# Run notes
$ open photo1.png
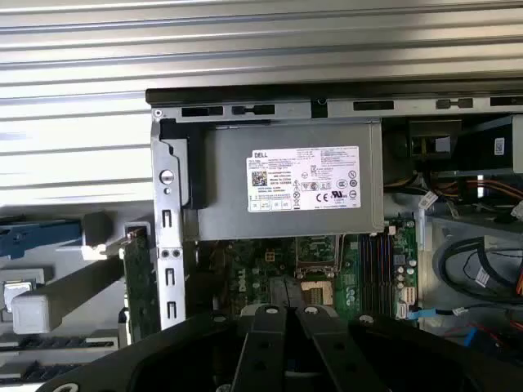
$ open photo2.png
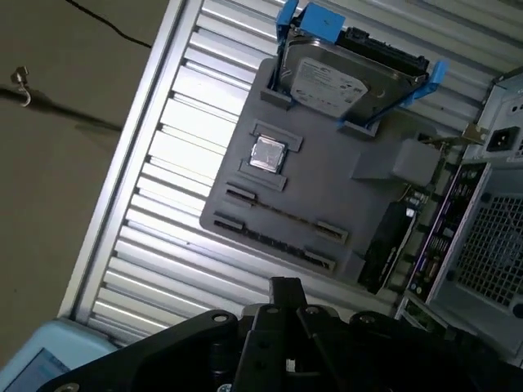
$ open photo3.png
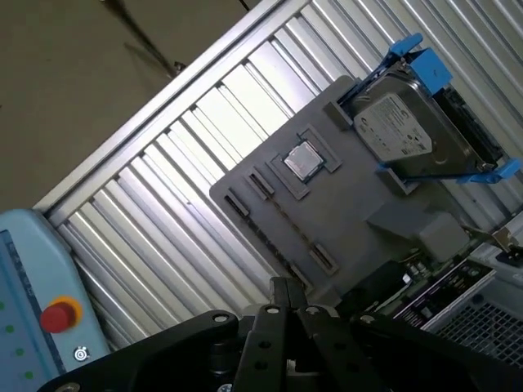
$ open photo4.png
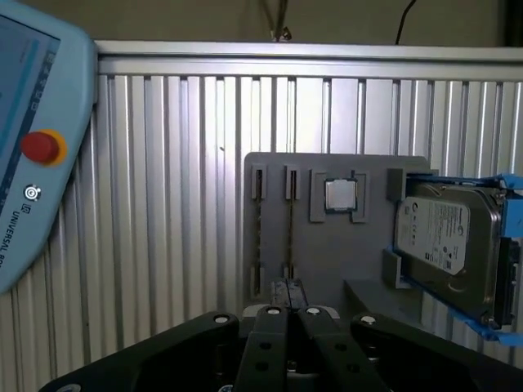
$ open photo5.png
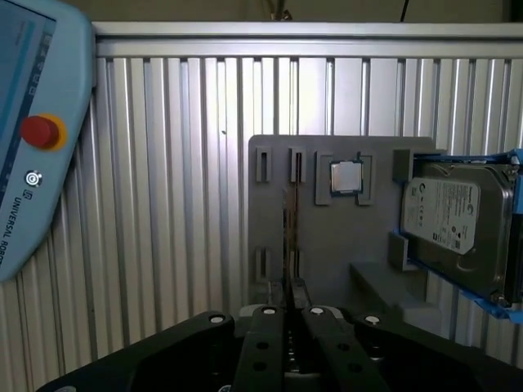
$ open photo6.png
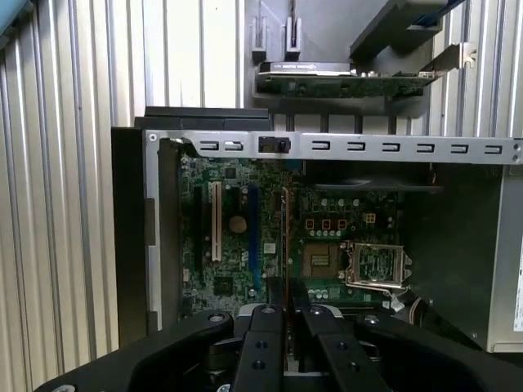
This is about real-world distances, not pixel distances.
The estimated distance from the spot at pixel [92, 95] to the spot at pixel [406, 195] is 37.0cm.
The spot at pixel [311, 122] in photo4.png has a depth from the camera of 36.2cm.
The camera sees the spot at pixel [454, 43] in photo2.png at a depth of 36.7cm.
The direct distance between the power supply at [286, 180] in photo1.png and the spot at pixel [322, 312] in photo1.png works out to 11.7cm.
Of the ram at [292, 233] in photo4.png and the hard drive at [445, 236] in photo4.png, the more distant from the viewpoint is the ram.
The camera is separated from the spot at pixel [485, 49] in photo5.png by 35.1cm.
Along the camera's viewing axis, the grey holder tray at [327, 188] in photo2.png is 36.9cm out.
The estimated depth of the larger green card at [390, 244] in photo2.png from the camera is 30.6cm.
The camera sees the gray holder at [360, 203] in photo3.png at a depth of 36.9cm.
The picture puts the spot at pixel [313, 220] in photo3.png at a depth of 36.9cm.
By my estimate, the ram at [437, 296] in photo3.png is 35.3cm from the camera.
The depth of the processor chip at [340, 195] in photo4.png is 35.1cm.
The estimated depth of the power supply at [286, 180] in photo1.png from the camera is 22.2cm.
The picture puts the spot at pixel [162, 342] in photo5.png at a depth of 9.7cm.
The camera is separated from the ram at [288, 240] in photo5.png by 35.7cm.
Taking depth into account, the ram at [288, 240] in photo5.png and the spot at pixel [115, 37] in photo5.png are 28.6cm apart.
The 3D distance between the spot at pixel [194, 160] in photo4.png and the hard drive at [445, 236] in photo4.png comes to 26.1cm.
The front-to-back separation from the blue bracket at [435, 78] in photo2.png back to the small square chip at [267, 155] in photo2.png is 14.7cm.
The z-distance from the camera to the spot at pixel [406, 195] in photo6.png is 36.7cm.
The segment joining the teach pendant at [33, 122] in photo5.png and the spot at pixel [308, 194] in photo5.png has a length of 28.0cm.
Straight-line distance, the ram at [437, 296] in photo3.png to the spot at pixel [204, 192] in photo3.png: 28.6cm.
